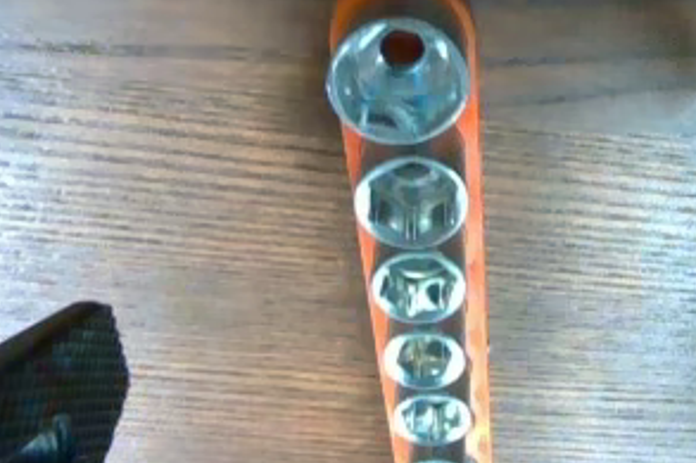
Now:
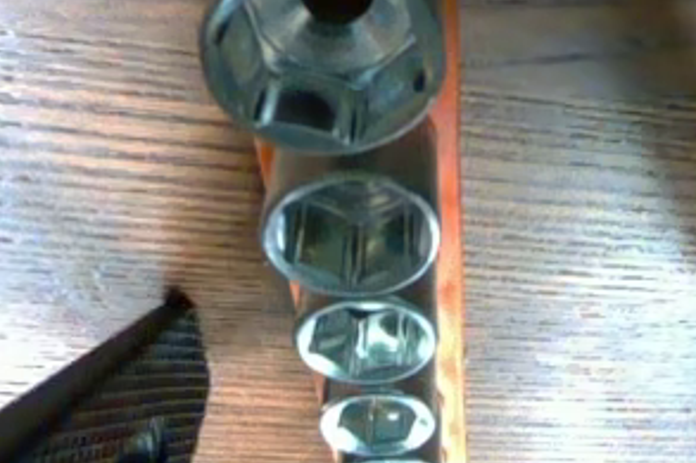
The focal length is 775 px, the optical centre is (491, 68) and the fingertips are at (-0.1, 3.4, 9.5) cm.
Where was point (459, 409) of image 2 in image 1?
[485, 376]
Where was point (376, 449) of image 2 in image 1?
[423, 384]
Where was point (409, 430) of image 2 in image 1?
[446, 367]
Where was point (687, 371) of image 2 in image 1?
[666, 363]
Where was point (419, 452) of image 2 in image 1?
[454, 388]
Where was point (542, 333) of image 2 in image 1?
[547, 325]
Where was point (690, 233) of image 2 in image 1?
[656, 237]
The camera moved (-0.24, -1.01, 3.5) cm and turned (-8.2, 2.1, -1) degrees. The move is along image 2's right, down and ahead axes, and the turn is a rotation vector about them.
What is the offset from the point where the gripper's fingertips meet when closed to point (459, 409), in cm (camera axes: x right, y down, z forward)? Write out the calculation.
Match in image 1: (485, 376)
Lens distortion: small
Corrected for the turn = (485, 376) rotated by (8.2, -2.1, 1) degrees = (453, 254)
Disparity in y = 254 - 409 = -155 px
Pixels from centre = 254 - 68 = 186 px
Depth = (focal length × move down - pixels from centre × move ahead) / disparity = (775 × (-1.01) - 186 × 3.5) / (-155) = (-782.75 - 651) / (-155) = -1433.75 / (-155) = 9.2 cm
Right of the camera = (x - centre x) × depth / focal length = (459 - 491) × 9.2 / 775 = -0.4 cm
Down from the camera = (y - centre y) × depth / focal length = (409 - 68) × 9.2 / 775 = 4.0 cm
Offset = (right, down, depth) - fingertips = (-0.4, 4.0, 9.2) - (-0.1, 3.4, 9.5) = (-0.3, 0.6, -0.3) cm
Between the fingers? yes
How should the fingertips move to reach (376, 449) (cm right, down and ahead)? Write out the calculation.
Match in image 1: (423, 384)
Lens distortion: small
Corrected for the turn = (423, 384) rotated by (8.2, -2.1, 1) degrees = (394, 261)
Disparity in y = 261 - 449 = -188 px
Pixels from centre = 261 - 68 = 193 px
Depth = (focal length × move down - pixels from centre × move ahead) / disparity = (775 × (-1.01) - 193 × 3.5) / (-188) = (-782.75 - 675.5) / (-188) = -1458.25 / (-188) = 7.8 cm
Right of the camera = (x - centre x) × depth / focal length = (376 - 491) × 7.8 / 775 = -1.2 cm
Down from the camera = (y - centre y) × depth / focal length = (449 - 68) × 7.8 / 775 = 3.8 cm
Offset = (right, down, depth) - fingertips = (-1.2, 3.8, 7.8) - (-0.1, 3.4, 9.5) = (-1.1, 0.4, -1.7) cm
Between the fingers? yes
